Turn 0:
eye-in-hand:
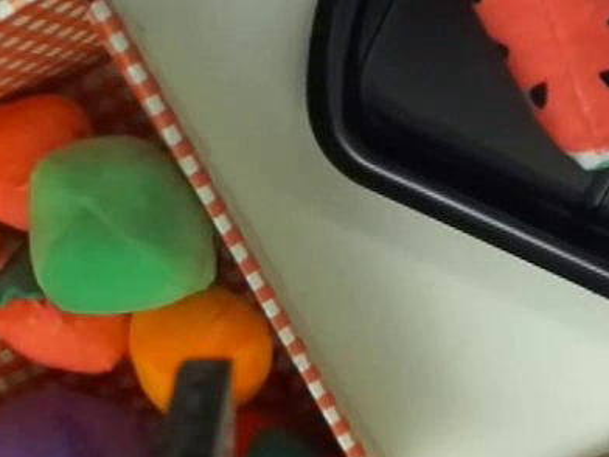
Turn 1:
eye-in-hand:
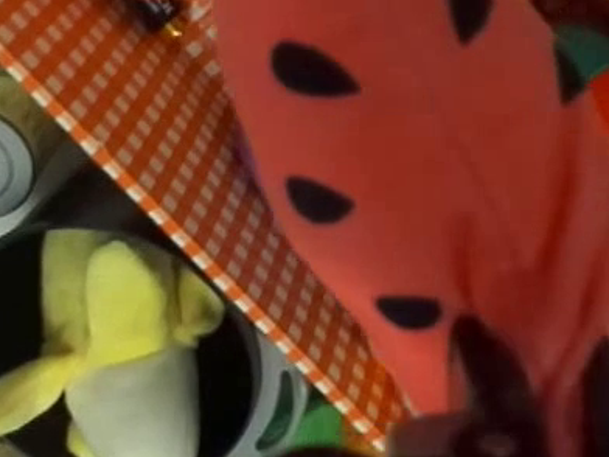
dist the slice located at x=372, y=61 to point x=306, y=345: 0.252 metres
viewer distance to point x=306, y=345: 0.395 metres
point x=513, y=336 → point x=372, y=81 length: 0.039 metres
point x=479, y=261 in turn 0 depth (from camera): 0.454 metres
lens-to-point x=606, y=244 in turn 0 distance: 0.432 metres
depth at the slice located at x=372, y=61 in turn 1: 0.150 metres
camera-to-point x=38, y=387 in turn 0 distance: 0.466 metres
